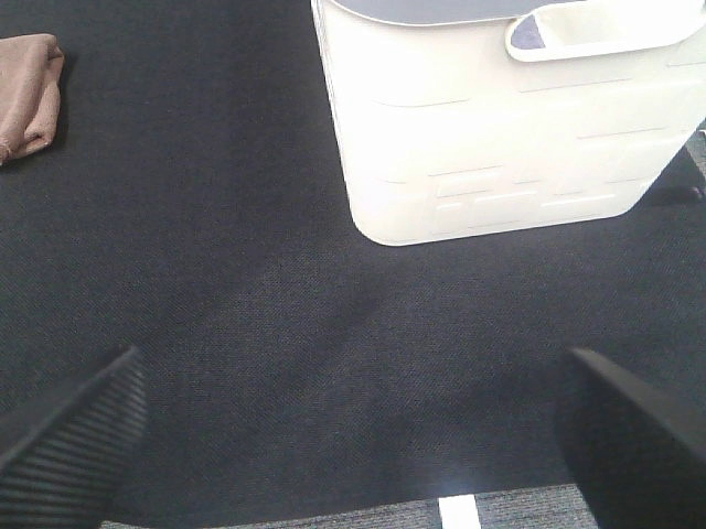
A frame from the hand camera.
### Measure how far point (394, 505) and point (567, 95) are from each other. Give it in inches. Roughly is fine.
9 in.

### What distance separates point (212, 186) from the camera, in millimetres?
435 mm.

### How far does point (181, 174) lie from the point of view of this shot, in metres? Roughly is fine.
0.44 m.

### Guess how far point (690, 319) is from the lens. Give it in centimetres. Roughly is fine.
37 cm.

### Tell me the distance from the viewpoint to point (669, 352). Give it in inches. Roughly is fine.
14 in.

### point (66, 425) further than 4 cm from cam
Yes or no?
Yes.

